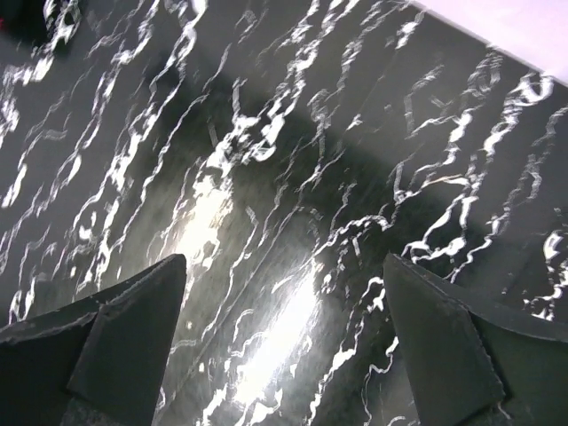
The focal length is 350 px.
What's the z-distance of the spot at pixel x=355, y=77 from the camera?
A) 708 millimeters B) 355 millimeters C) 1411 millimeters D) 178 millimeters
B)

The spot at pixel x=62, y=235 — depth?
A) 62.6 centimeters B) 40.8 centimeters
B)

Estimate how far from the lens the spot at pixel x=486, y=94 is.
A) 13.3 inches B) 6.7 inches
A)

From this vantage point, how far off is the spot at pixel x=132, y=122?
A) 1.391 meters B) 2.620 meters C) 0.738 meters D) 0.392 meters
D)

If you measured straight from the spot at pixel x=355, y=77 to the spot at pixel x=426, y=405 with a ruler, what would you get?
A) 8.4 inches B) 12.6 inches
B)

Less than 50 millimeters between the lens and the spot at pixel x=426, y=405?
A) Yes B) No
B)

